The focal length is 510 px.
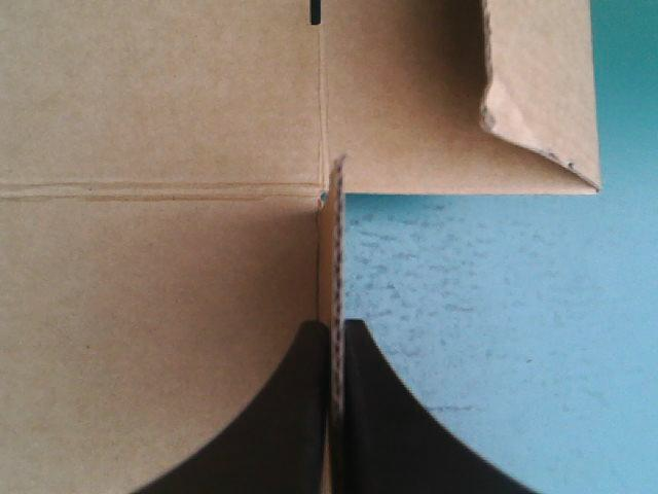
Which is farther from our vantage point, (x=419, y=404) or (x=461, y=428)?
(x=461, y=428)

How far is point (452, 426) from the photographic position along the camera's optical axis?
0.25m

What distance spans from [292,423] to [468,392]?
19.5 cm

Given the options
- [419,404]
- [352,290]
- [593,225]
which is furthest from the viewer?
[593,225]

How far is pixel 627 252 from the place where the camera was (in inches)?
10.94

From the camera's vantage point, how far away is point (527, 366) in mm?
258

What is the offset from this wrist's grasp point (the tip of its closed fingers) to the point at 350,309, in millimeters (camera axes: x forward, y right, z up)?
(112, 9, -8)

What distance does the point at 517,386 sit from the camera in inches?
10.09

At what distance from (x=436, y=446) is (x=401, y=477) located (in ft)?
0.04

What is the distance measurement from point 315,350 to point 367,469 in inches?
1.47

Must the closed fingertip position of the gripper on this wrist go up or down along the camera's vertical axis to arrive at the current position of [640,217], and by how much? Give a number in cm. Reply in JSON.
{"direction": "up", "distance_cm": 3.5}

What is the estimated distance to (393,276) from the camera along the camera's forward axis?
24.1 centimetres

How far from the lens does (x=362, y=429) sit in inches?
2.97

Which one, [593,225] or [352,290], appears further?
[593,225]

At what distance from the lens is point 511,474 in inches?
9.97

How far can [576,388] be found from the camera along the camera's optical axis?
0.27m

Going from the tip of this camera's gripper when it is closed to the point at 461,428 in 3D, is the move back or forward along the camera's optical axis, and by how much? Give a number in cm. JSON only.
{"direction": "forward", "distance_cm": 12.5}

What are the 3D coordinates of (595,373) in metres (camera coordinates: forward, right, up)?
(0.269, 0.141, -0.079)

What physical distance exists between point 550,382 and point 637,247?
9.0 cm

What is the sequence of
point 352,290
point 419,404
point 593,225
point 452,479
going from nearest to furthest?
1. point 452,479
2. point 419,404
3. point 352,290
4. point 593,225

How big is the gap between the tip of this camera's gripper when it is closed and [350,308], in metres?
0.11

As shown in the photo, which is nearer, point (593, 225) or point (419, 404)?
point (419, 404)

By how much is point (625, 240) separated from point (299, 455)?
0.27 meters

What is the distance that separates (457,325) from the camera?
249 millimetres

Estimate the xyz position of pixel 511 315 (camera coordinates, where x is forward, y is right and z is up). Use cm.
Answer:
(25.7, 9.3, -4.6)

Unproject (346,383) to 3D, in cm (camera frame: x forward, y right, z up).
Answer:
(9.2, 0.3, -2.9)
